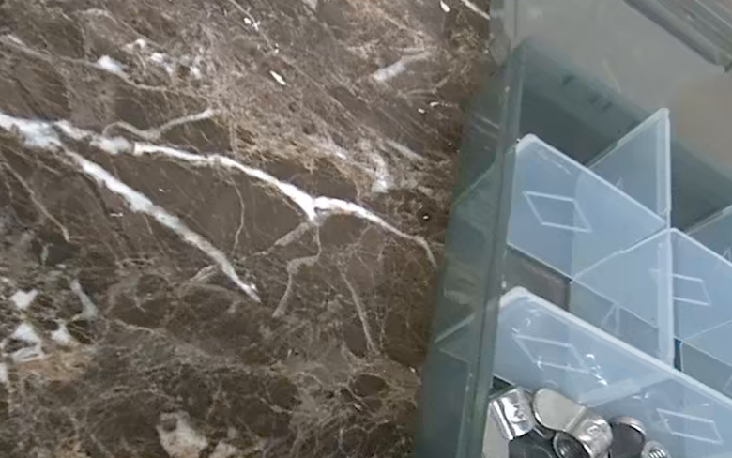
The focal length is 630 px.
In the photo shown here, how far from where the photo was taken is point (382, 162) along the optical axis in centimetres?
29.0

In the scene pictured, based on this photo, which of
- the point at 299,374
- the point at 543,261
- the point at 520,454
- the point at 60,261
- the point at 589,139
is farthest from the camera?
the point at 589,139

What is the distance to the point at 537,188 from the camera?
0.875ft

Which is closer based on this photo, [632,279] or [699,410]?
[699,410]

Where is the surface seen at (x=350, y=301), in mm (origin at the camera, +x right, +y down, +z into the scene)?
(-7, 28, 250)

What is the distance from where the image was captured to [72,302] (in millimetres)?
200

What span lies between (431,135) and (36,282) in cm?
18.6

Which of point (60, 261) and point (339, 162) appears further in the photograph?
point (339, 162)

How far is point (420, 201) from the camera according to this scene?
0.954 feet

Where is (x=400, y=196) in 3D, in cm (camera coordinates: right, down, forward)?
(1.4, -1.2, 28.6)

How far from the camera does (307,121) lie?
0.279 meters

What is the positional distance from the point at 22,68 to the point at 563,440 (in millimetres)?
244

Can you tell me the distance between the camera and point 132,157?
0.762 feet

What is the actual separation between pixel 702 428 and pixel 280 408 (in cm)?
16.9

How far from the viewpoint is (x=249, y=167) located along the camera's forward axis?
0.832 ft

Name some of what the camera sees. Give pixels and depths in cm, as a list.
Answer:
- wing nuts (569, 440): 25.2 cm

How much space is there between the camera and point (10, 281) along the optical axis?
19.4cm

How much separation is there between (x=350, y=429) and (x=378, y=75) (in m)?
0.160
